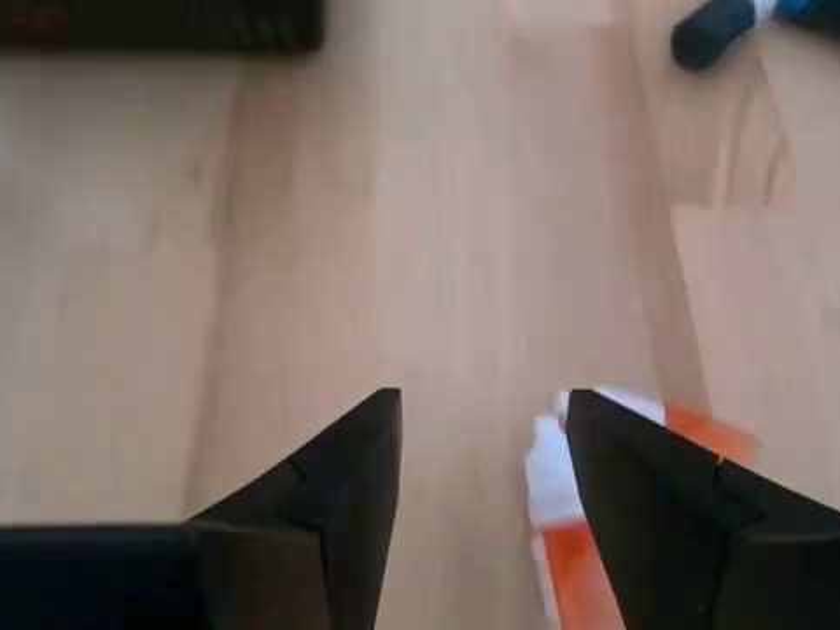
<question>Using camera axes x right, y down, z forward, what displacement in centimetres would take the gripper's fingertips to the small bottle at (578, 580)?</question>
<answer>(2.5, 4.5, 2.9)</answer>
